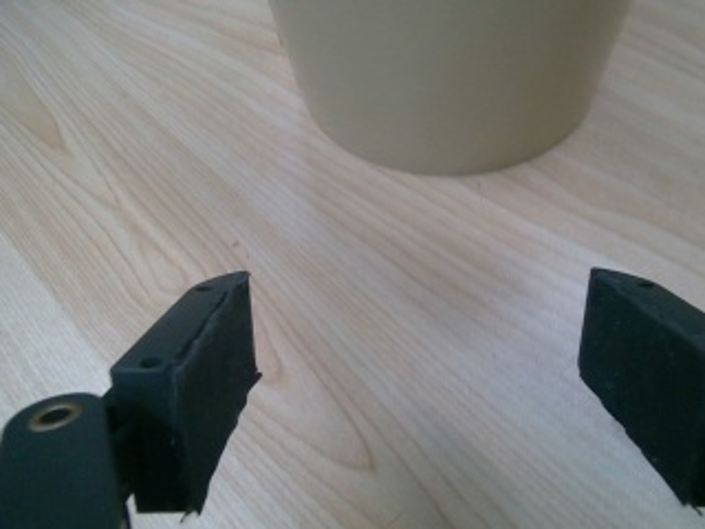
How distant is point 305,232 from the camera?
0.598 ft

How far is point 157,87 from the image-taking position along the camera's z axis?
237 millimetres

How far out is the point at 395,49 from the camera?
0.482 feet

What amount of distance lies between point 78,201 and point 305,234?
0.325ft

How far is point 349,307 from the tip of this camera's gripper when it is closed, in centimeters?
5.5

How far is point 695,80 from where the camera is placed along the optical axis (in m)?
0.201

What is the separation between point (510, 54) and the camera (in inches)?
5.69

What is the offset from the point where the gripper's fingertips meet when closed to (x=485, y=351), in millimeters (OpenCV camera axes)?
(28, 21, 39)

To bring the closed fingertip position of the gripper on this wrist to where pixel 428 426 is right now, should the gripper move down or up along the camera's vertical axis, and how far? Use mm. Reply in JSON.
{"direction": "down", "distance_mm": 42}

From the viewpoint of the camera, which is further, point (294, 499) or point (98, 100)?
point (98, 100)

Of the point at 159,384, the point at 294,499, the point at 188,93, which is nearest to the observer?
the point at 159,384

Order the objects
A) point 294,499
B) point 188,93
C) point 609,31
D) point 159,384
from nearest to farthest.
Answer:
point 159,384 < point 294,499 < point 609,31 < point 188,93

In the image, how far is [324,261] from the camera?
17.5 cm

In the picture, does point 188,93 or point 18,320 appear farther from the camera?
point 188,93

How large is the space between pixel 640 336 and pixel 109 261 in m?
0.177

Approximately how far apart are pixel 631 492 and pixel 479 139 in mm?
121

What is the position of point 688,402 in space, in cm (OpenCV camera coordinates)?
(4.9, 2.0, 6.7)

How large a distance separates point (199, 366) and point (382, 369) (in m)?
0.087

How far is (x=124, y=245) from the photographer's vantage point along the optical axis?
0.618ft

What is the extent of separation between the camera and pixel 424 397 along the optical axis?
0.479ft

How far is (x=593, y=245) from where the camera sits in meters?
0.165

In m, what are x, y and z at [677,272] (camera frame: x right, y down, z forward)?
(0.111, 0.003, 0.157)

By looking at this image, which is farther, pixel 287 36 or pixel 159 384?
pixel 287 36

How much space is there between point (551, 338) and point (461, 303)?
0.031 meters

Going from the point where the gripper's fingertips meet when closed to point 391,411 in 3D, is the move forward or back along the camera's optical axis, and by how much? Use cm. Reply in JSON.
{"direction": "forward", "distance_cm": 3.3}

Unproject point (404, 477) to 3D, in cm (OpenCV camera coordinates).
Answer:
(1.5, 6.0, 13.5)

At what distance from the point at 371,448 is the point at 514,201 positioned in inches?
4.07
